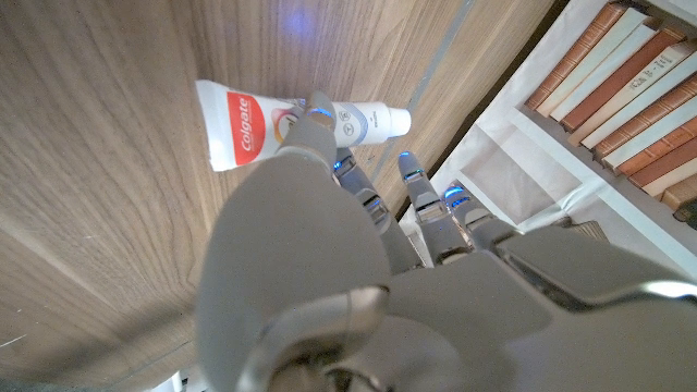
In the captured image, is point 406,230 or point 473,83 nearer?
point 473,83

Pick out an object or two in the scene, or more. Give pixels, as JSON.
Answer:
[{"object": "toothpaste", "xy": [277, 123]}]

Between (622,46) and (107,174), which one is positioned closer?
(107,174)

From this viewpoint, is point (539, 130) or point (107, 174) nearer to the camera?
point (107, 174)

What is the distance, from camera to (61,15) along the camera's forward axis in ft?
0.328

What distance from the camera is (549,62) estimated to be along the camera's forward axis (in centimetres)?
34.5

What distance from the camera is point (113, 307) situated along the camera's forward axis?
0.885 feet

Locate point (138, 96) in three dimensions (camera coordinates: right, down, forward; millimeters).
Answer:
(-119, -58, 136)

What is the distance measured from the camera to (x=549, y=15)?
33.9 cm

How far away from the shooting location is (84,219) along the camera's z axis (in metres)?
0.172

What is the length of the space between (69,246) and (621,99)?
1.934 feet

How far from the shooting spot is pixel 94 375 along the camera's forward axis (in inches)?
14.47

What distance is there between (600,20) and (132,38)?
464 mm

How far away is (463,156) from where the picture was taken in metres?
0.487

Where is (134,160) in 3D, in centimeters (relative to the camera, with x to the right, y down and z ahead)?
(-14.3, -2.9, 16.1)

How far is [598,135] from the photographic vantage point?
0.333m

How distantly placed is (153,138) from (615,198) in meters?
0.532

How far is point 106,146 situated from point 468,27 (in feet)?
1.079
